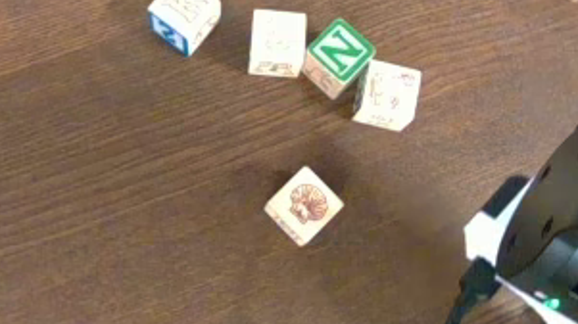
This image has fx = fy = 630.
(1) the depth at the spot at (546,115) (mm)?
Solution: That's 397 millimetres.
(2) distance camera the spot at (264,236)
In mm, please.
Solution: About 361 millimetres from the camera.
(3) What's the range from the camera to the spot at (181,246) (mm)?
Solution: It's roughly 355 millimetres from the lens.
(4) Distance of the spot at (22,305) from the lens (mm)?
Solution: Its depth is about 339 millimetres.
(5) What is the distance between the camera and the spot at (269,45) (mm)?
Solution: 355 millimetres.
